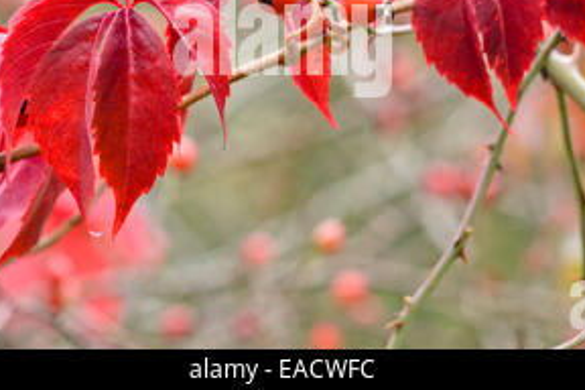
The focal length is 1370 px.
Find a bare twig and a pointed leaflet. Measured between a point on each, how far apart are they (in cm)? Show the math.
Bare twig: at (470, 212), depth ≈ 47.7 cm
Pointed leaflet: at (133, 110), depth ≈ 37.0 cm
Gap across the image ≈ 11.2 cm
Depth gap = 47.7 - 37.0 = 10.7 cm
Straight-line distance = √(gap across the image² + depth gap²) = √(11.2² + 10.7²) = 15.5 cm
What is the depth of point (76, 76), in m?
0.38
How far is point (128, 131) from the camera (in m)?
0.37
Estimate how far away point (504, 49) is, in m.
0.40
